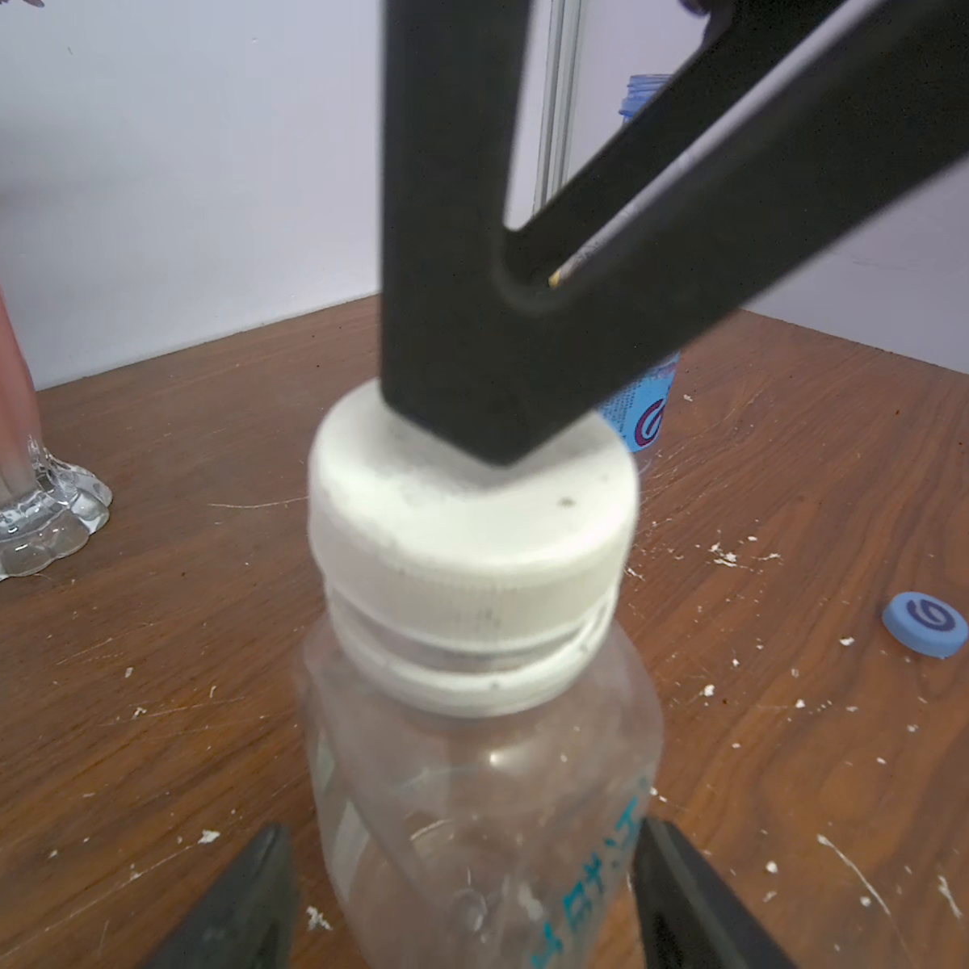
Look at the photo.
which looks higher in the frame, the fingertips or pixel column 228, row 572 pixel column 228, row 572
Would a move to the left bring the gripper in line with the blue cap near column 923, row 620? no
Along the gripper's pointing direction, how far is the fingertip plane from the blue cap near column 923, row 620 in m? 0.155 metres
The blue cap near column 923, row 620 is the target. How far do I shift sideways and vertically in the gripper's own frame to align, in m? 0.230 metres right and 0.069 metres down
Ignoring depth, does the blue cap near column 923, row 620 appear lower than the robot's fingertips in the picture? no
